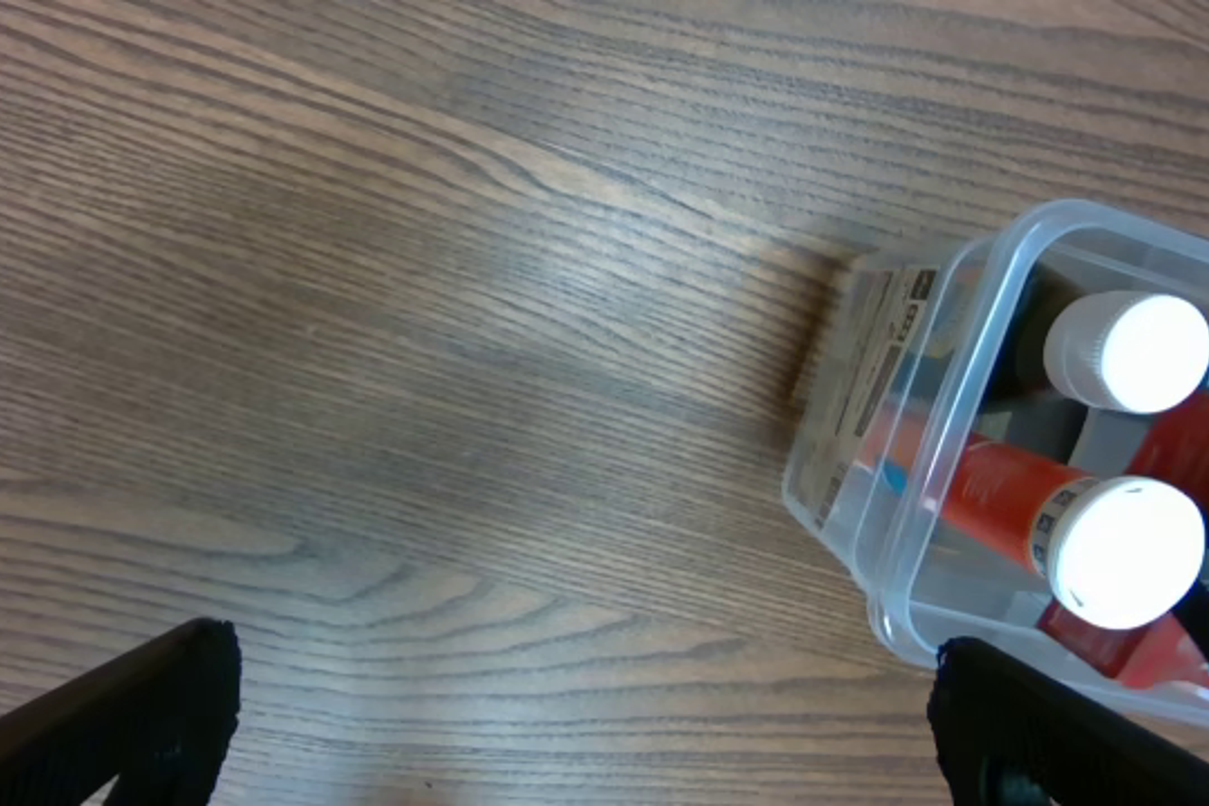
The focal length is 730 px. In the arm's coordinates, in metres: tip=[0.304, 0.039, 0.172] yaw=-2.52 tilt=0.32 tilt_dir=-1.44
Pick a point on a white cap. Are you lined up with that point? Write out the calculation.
White cap: at (1129, 336)
Spot straight below the gripper: (504, 412)
Error right in the image ≈ 0.143 m
Error up in the image ≈ 0.037 m
Image right, in the arm's axes = (cos(yaw), sin(yaw)) = (cos(-2.52), sin(-2.52)) = (-0.813, -0.582)
Image up, in the arm's axes = (-sin(yaw), cos(yaw)) = (0.582, -0.813)
Move = error right × image right + error up × image up = 0.143 × (-0.813, -0.582) + 0.037 × (0.582, -0.813) = (-0.095, -0.113) m
New position = tip + move = (0.304, 0.039) + (-0.095, -0.113) = (0.209, -0.074) m
Distance to move = √((-0.095)² + (-0.113)²) = 0.148 m
Lined up (within 0.02 m)? 0.148 ≥ 0.02, so no
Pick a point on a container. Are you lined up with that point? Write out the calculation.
Container: at (921, 321)
Spot straight below the gripper: (504, 412)
Error right in the image ≈ 0.119 m
Error up in the image ≈ 0.037 m
Image right, in the arm's axes = (cos(yaw), sin(yaw)) = (cos(-2.52), sin(-2.52)) = (-0.813, -0.582)
Image up, in the arm's axes = (-sin(yaw), cos(yaw)) = (0.582, -0.813)
Move = error right × image right + error up × image up = 0.119 × (-0.813, -0.582) + 0.037 × (0.582, -0.813) = (-0.075, -0.099) m
New position = tip + move = (0.304, 0.039) + (-0.075, -0.099) = (0.229, -0.060) m
Distance to move = √((-0.075)² + (-0.099)²) = 0.124 m
Lined up (within 0.02 m)? 0.124 ≥ 0.02, so no
